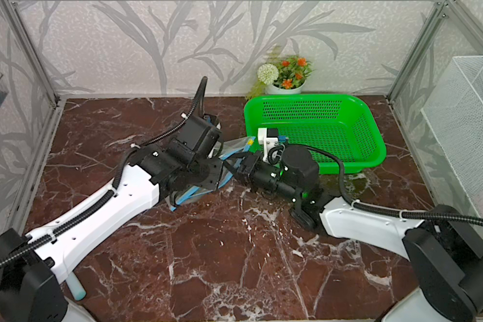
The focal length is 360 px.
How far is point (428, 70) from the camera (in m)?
1.09
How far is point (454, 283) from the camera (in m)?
0.45
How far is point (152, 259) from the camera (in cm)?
87.9
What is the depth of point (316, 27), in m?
1.07
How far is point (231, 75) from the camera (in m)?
1.21
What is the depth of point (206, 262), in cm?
87.6
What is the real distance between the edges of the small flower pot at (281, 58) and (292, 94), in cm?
11.8
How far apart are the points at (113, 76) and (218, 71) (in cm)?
35.6
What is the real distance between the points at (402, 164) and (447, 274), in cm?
67.5
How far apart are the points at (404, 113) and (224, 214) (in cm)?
74.8
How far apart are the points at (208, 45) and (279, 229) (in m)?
0.59
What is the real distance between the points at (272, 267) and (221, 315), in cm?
16.4
